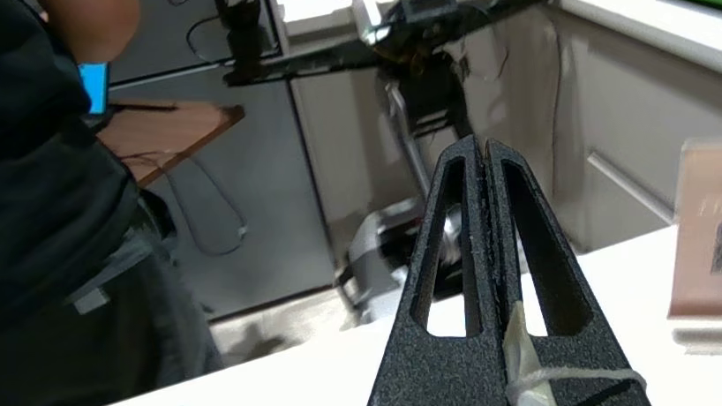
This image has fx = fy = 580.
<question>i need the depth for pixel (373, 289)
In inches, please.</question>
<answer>Somewhere near 56.3 in.</answer>
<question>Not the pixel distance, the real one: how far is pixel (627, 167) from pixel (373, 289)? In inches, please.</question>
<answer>Best guess: 26.2 in.</answer>
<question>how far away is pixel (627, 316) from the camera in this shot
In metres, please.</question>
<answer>Around 0.430 m.</answer>
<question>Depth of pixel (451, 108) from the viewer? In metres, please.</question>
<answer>Pixel (451, 108) sits about 1.265 m away.</answer>
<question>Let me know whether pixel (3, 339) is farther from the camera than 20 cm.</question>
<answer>yes</answer>
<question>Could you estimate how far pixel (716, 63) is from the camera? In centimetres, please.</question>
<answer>That's 85.8 cm.</answer>
